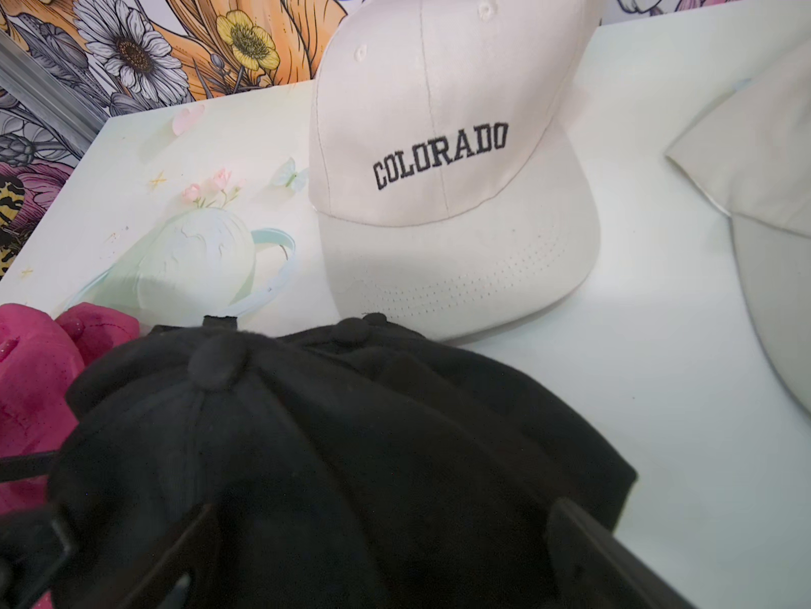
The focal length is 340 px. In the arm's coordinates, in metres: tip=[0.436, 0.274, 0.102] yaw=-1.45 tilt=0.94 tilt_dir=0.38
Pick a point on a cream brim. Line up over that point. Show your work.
Cream brim: pixel (457, 275)
Spot straight below the gripper: (444, 501)
Offset right in the picture ≈ 0.018 m
Offset up in the picture ≈ 0.117 m
Picture right, in the arm's axes = (cos(yaw), sin(yaw)) = (cos(-1.45), sin(-1.45)) = (0.121, -0.993)
Picture up, in the arm's axes = (-sin(yaw), cos(yaw)) = (0.993, 0.121)
Move = offset right × picture right + offset up × picture up = 0.018 × (0.121, -0.993) + 0.117 × (0.993, 0.121) = (0.118, -0.004) m
Goal = tip + move = (0.436, 0.274) + (0.118, -0.004) = (0.554, 0.270) m
Distance to move = √(0.118² + (-0.004)²) = 0.118 m
Lined up already (within 0.02 m)? 0.118 ≥ 0.02, so no
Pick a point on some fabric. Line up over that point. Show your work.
Fabric: pixel (434, 144)
Spot straight below the gripper: (444, 501)
Offset right in the picture ≈ 0.017 m, after correcting for the viewing angle (in raw pixels, the point is left of the landing spot)
Offset up in the picture ≈ 0.170 m
Picture right, in the arm's axes = (cos(yaw), sin(yaw)) = (cos(-1.45), sin(-1.45)) = (0.121, -0.993)
Picture up, in the arm's axes = (-sin(yaw), cos(yaw)) = (0.993, 0.121)
Move = offset right × picture right + offset up × picture up = 0.017 × (0.121, -0.993) + 0.170 × (0.993, 0.121) = (0.171, 0.004) m
Goal = tip + move = (0.436, 0.274) + (0.171, 0.004) = (0.607, 0.278) m
Distance to move = √(0.171² + 0.004²) = 0.171 m
Lined up already (within 0.02 m)? 0.171 ≥ 0.02, so no
